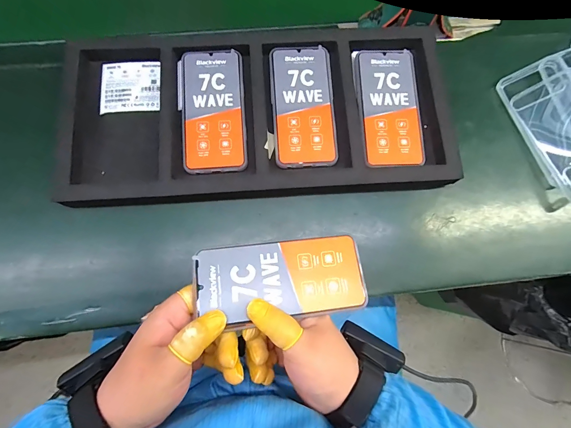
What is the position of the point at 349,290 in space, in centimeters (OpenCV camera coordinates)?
(6.3, 7.5, 30.1)

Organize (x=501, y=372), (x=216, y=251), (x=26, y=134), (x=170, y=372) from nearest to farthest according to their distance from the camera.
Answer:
(x=170, y=372)
(x=216, y=251)
(x=26, y=134)
(x=501, y=372)

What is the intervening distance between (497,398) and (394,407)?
1.092m

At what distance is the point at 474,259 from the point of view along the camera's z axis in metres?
0.388

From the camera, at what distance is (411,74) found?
16.14 inches

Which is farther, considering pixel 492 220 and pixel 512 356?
pixel 512 356

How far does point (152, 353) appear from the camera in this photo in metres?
0.252

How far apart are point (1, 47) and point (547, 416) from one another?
5.485 ft

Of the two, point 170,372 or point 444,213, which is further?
point 444,213

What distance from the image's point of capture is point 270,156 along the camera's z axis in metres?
0.393

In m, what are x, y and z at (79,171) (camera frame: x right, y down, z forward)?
(-0.254, -0.053, 0.377)

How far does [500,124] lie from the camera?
0.425 m

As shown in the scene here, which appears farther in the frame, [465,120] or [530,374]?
[530,374]

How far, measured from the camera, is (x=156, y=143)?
14.94 inches

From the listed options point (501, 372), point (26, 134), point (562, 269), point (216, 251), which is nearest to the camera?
point (216, 251)

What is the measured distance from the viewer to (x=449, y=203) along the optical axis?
1.314 ft

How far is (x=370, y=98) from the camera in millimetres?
401

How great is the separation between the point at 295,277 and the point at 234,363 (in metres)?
0.094

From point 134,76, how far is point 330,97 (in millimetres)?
265

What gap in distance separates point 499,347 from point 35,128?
144.1cm

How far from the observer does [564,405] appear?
1.031 meters

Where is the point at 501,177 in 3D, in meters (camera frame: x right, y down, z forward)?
(0.292, -0.049, 0.414)

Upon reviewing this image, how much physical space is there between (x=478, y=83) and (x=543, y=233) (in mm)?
223
